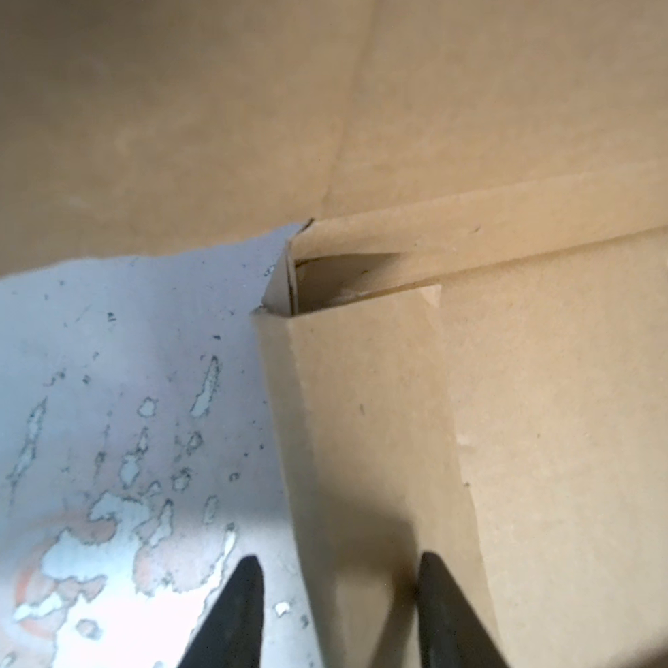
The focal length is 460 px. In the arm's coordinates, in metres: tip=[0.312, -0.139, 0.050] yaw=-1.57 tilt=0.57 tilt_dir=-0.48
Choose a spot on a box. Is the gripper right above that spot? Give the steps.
Box: pixel (632, 316)
Spot straight below the gripper: (331, 576)
Offset right in the picture: about 0.118 m
Offset up in the picture: about 0.051 m
Picture right, in the arm's axes = (cos(yaw), sin(yaw)) = (cos(-1.57), sin(-1.57)) = (0.001, -1.000)
Picture up, in the arm's axes = (-sin(yaw), cos(yaw)) = (1.000, 0.001)
Move = offset right * picture right + offset up * picture up = 0.118 * (0.001, -1.000) + 0.051 * (1.000, 0.001) = (0.051, -0.118) m
Goal = tip + move = (0.312, -0.139) + (0.051, -0.118) = (0.363, -0.257) m
Distance to move = sqrt(0.051^2 + (-0.118)^2) = 0.129 m
Lined up (within 0.02 m)? 0.129 >= 0.02, so no
